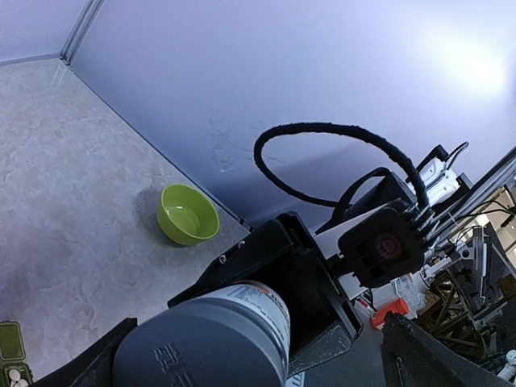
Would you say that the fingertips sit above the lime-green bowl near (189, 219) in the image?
no
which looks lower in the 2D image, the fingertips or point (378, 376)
point (378, 376)
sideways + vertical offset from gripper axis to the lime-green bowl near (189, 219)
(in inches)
left by 4.9 / down by 6.8
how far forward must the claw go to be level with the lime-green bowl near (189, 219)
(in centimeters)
36.4
